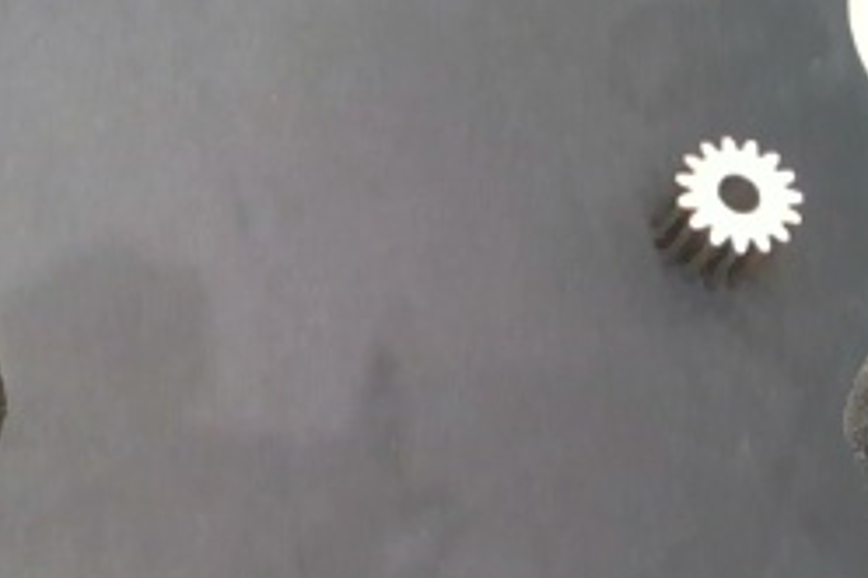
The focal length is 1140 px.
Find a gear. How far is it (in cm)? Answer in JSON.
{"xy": [733, 218], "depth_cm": 37.0}
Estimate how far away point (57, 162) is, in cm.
38.1
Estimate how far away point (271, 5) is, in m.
0.411
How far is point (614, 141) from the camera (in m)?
0.407
